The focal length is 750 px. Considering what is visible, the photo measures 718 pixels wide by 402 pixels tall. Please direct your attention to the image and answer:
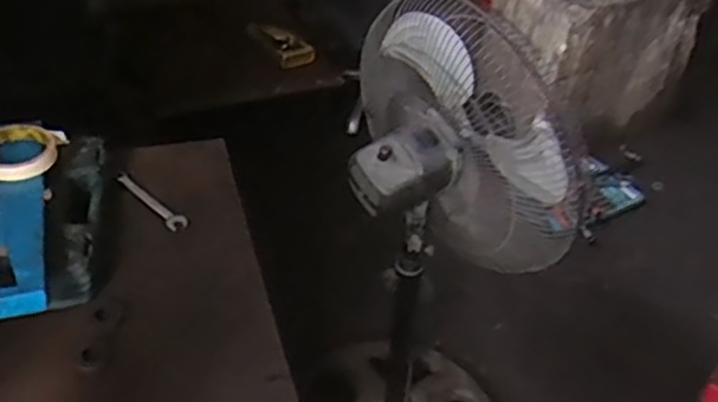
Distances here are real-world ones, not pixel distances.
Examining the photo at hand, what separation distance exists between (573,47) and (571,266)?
0.67 metres

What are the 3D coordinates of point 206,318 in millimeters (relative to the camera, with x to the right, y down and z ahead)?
(-178, 137, 869)

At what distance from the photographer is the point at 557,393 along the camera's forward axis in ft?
6.29

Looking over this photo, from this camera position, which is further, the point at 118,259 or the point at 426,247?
the point at 426,247

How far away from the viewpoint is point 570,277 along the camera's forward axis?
6.899 feet

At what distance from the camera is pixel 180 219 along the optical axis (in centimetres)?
99.2

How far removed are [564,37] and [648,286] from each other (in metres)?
0.77

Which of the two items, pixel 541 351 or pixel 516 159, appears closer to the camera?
pixel 516 159

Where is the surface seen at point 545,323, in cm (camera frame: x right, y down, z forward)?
(50.9, 33.4, 205.5)

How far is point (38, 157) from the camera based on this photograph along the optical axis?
92.2cm

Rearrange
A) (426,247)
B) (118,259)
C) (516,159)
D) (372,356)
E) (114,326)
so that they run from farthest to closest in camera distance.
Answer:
(372,356)
(426,247)
(516,159)
(118,259)
(114,326)

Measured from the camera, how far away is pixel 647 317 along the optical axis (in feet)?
6.74

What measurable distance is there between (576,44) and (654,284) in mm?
742

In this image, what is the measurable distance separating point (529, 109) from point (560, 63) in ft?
4.54

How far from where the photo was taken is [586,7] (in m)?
2.24

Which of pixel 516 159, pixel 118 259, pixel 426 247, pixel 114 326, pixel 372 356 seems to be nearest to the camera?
pixel 114 326

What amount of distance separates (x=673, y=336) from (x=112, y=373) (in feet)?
5.42

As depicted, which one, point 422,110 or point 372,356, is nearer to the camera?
point 422,110

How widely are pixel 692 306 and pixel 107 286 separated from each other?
5.525ft

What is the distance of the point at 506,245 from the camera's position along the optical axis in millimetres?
1177

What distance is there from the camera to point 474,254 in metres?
1.25

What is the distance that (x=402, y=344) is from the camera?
1867 mm

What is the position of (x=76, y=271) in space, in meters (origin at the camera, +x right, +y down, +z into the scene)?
(-0.321, 0.080, 0.840)
